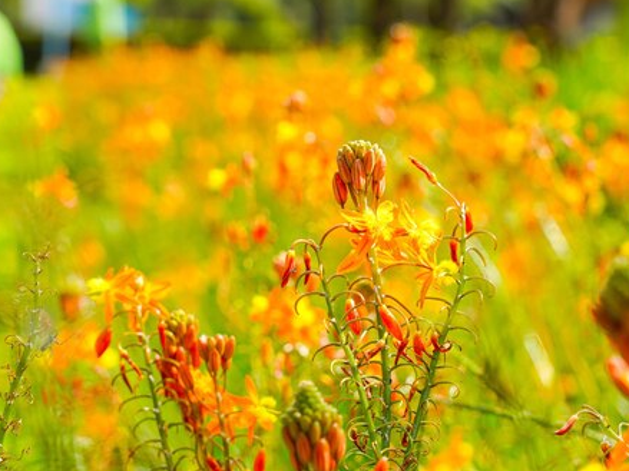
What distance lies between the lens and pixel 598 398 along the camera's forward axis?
1.61m

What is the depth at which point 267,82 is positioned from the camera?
557cm

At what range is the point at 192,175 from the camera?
384 centimetres

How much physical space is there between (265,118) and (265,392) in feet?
10.7

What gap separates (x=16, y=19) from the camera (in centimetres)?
3582

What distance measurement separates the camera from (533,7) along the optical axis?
36.2 feet

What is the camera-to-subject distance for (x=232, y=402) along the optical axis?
81 cm

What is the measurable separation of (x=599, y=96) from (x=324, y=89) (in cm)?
112

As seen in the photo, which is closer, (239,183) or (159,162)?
(239,183)

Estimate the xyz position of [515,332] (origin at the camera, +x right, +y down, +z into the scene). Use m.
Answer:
(0.34, 0.16, 2.02)

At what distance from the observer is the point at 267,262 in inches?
70.4

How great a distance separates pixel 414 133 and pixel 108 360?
1.39m

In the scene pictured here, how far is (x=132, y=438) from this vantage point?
1.09 metres

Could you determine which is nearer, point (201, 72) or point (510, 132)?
point (510, 132)

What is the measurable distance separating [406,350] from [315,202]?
3.06ft

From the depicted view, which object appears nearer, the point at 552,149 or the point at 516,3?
the point at 552,149

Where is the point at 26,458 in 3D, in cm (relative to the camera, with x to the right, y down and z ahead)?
(-43, 33, 181)

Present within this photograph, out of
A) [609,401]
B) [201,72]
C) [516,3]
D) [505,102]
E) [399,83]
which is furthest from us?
[516,3]

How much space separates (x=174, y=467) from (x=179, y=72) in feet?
20.0

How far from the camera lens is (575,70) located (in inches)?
190

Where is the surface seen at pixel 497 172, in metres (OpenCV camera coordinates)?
(0.43, -0.15, 2.81)

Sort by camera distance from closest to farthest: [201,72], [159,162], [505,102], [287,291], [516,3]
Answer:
[287,291] < [505,102] < [159,162] < [201,72] < [516,3]

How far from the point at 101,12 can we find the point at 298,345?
12.0 m
